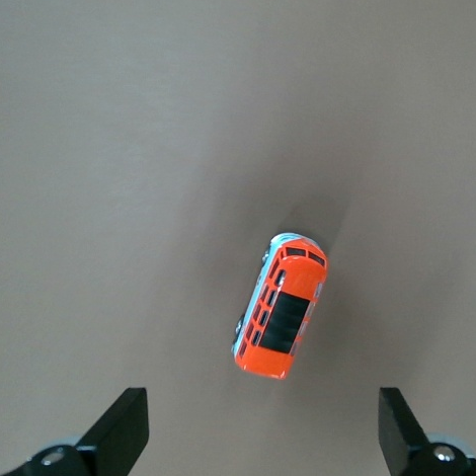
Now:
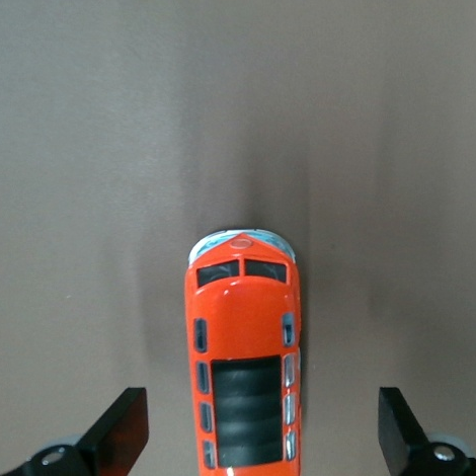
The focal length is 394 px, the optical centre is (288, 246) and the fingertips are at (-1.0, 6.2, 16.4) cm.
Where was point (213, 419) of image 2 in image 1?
[267, 320]
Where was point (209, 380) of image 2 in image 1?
[274, 300]
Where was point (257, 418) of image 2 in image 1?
[287, 326]
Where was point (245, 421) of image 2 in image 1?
[281, 326]
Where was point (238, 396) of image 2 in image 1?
[283, 312]
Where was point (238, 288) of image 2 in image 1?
[305, 263]
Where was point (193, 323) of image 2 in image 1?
[279, 271]
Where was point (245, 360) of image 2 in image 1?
[294, 296]
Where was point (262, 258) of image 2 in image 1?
[315, 253]
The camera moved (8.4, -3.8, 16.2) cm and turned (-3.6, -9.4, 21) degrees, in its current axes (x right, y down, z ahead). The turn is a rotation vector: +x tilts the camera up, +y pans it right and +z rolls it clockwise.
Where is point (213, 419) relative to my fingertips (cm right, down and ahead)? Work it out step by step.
Match in image 1: (267, 320)
Lens distortion: small
Without the rotation = (267, 320) rotated by (3.6, 9.4, -21) degrees = (354, 287)
Parallax in x = 354 − 213 = 141 px
Pixels from centre = 354 − 288 = 66 px
Depth = (focal length × move right − pixels from centre × move ahead) ÷ parallax = (394 × 8.4 − 66 × 16.2) ÷ 141 = (3309.6 − 1069.2) ÷ 141 = 2240.4 ÷ 141 = 15.9 cm
Right of the camera = (x − centre x) × depth ÷ focal length = (213 − 288) × 15.9 ÷ 394 = -3.0 cm
Down from the camera = (y − centre y) × depth ÷ focal length = (419 − 246) × 15.9 ÷ 394 = 7.0 cm
Offset = (right, down, depth) − fingertips = (-3.0, 7.0, 15.9) − (-1.0, 6.2, 16.4) = (-2.0, 0.8, -0.5) cm
Between the fingers? maybe
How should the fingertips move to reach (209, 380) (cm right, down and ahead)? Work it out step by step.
Match in image 1: (274, 300)
Lens distortion: small
Without the rotation = (274, 300) rotated by (3.6, 9.4, -21) degrees = (353, 266)
Parallax in x = 353 − 209 = 144 px
Pixels from centre = 353 − 288 = 65 px
Depth = (focal length × move right − pixels from centre × move ahead) ÷ parallax = (394 × 8.4 − 65 × 16.2) ÷ 144 = (3309.6 − 1053) ÷ 144 = 2256.6 ÷ 144 = 15.7 cm
Right of the camera = (x − centre x) × depth ÷ focal length = (209 − 288) × 15.7 ÷ 394 = -3.1 cm
Down from the camera = (y − centre y) × depth ÷ focal length = (380 − 246) × 15.7 ÷ 394 = 5.3 cm
Offset = (right, down, depth) − fingertips = (-3.1, 5.3, 15.7) − (-1.0, 6.2, 16.4) = (-2.1, -0.9, -0.7) cm
Between the fingers? maybe
